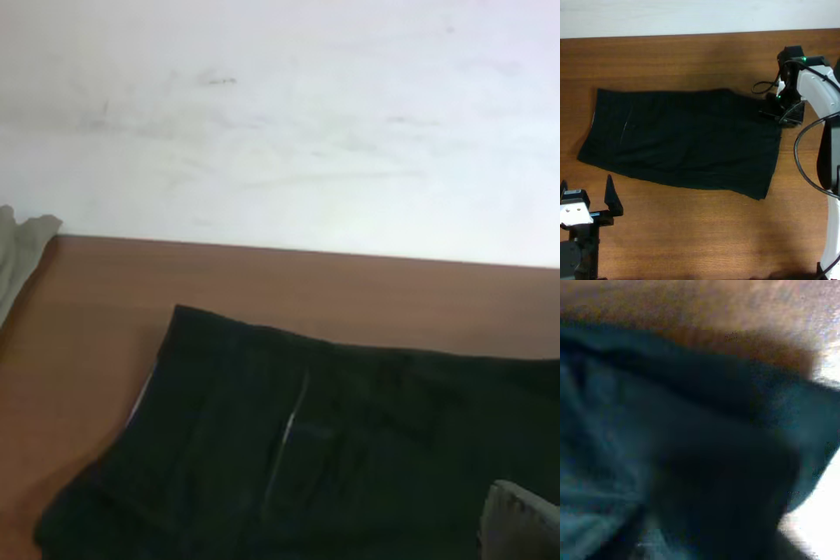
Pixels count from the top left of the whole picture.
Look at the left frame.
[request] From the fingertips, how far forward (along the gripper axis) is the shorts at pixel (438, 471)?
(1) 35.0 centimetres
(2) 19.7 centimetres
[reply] 2
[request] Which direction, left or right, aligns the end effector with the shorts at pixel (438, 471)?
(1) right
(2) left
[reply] 1
